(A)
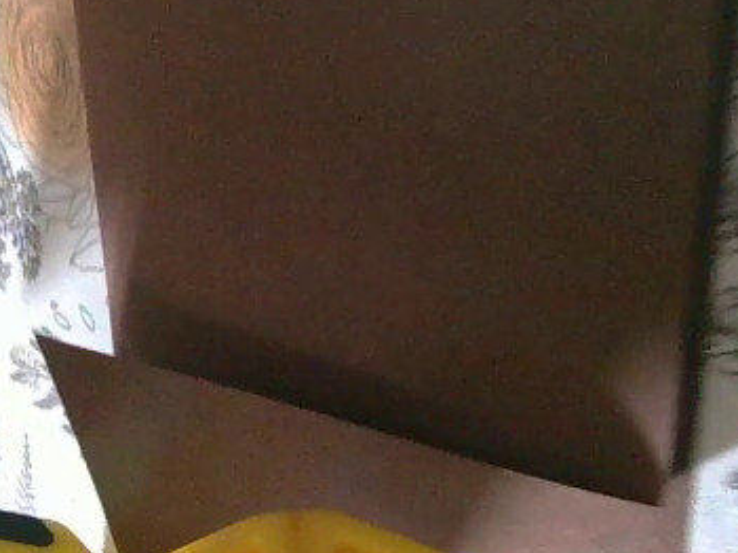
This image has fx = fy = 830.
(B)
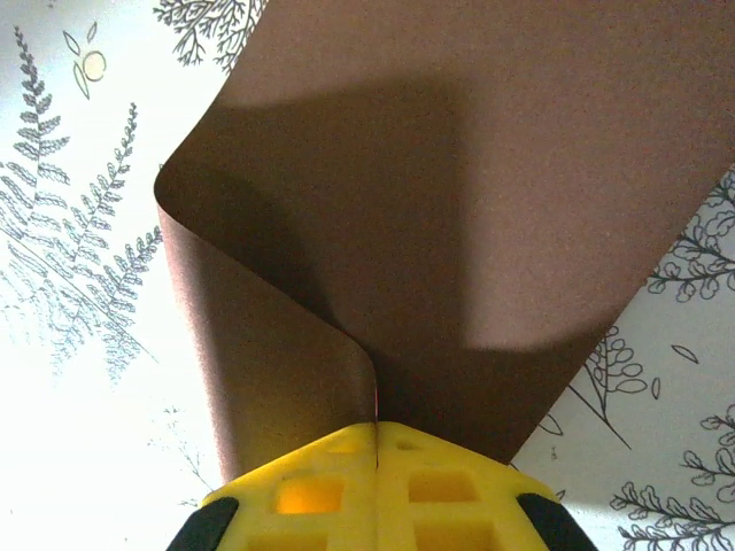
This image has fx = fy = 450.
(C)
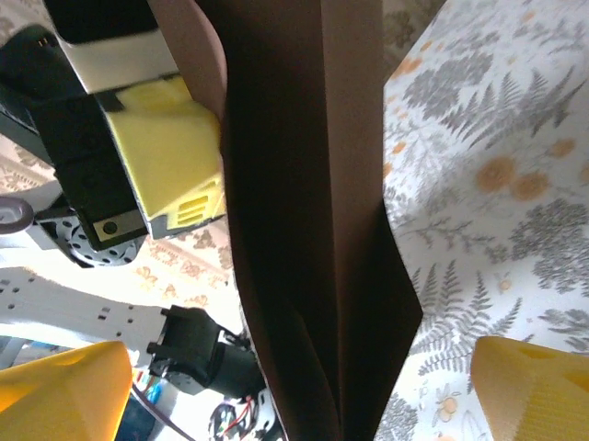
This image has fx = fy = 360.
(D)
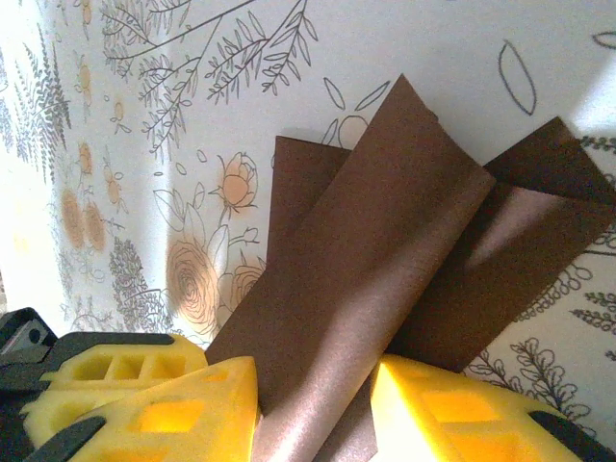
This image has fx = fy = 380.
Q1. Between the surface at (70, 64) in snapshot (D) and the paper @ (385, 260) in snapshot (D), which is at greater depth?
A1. surface at (70, 64) in snapshot (D)

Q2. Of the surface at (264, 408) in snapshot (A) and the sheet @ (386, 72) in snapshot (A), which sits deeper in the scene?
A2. surface at (264, 408) in snapshot (A)

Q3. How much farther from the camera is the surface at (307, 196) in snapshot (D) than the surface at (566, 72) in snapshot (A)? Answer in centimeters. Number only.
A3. 2.0

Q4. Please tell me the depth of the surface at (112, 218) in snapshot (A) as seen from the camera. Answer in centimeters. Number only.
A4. 13.5

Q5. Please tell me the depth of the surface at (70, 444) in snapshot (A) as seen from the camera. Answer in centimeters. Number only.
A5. 16.7

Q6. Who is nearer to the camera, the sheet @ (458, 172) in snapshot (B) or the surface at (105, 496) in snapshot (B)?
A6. sheet @ (458, 172) in snapshot (B)

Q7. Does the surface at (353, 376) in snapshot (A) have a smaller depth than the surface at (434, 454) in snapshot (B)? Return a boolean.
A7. false

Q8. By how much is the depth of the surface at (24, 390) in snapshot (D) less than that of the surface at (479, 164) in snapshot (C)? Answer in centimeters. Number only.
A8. 24.8

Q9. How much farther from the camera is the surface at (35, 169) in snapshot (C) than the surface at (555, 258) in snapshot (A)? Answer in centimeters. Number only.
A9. 52.8

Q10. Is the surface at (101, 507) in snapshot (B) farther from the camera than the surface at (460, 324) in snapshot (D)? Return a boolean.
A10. true

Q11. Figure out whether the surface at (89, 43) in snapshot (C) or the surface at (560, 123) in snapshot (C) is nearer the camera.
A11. surface at (89, 43) in snapshot (C)

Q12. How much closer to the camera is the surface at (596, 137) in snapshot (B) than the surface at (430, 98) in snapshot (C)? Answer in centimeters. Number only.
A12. 41.8

